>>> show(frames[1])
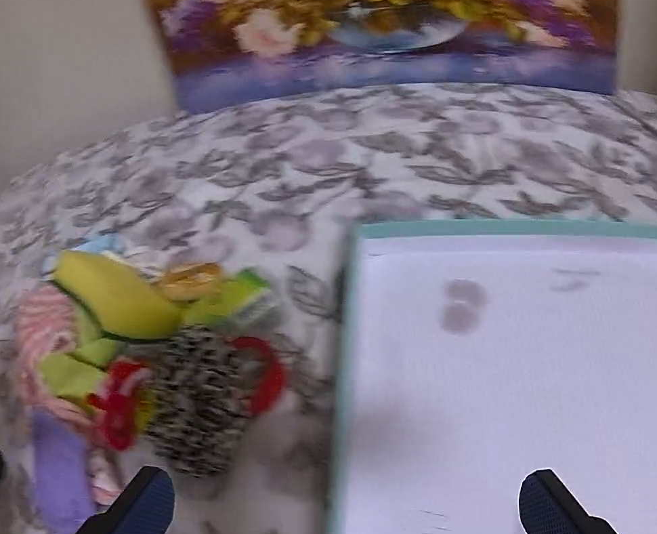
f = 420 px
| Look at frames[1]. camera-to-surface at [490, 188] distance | 33.8 centimetres. |
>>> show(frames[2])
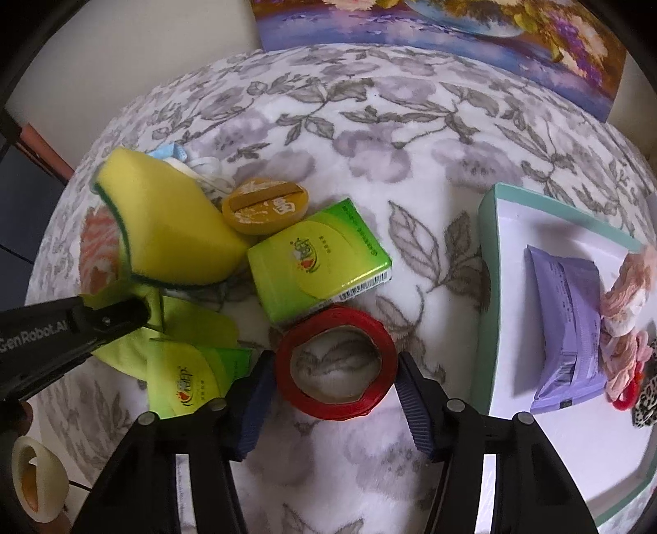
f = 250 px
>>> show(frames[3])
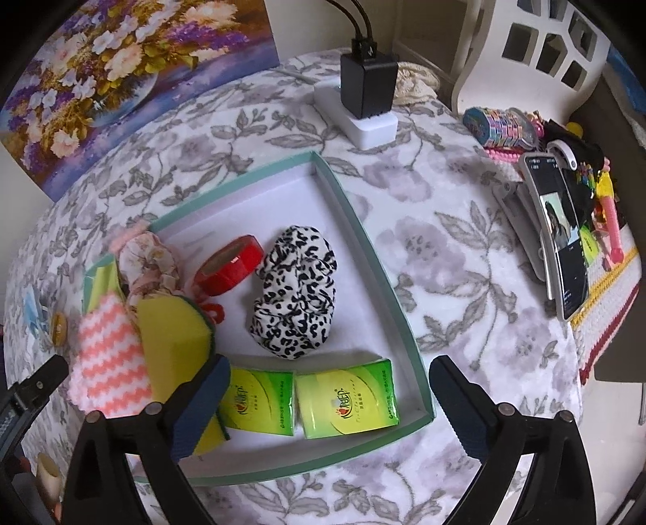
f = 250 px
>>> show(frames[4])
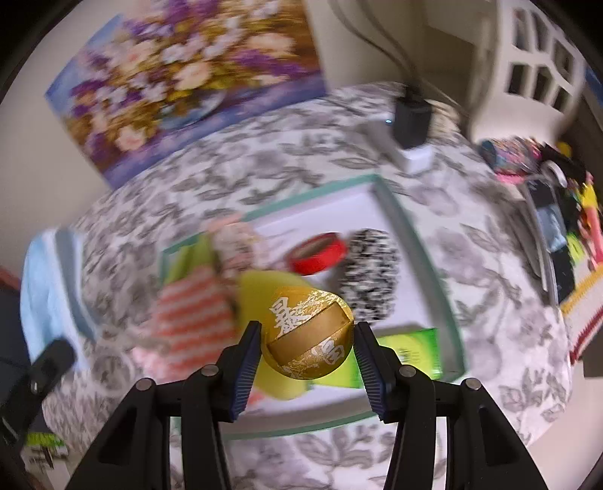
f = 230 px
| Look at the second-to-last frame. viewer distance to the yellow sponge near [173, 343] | 10.8 centimetres. |
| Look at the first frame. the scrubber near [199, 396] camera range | 21.5 centimetres. |
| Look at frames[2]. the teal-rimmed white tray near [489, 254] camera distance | 11.3 centimetres. |
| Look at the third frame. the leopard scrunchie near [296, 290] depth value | 15.3 centimetres. |
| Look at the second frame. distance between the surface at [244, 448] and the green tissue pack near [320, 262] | 8.5 centimetres. |
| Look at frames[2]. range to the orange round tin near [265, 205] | 13.2 centimetres. |
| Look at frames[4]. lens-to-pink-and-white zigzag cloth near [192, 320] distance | 19.8 centimetres. |
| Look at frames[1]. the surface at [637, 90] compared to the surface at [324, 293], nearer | The surface at [324, 293]. |
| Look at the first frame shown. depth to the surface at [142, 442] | 25.1 centimetres. |
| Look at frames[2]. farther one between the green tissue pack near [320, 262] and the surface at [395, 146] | The surface at [395, 146]. |
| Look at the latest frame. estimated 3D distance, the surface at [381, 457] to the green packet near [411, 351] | 11.4 centimetres. |
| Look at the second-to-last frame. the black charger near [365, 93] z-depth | 17.1 centimetres. |
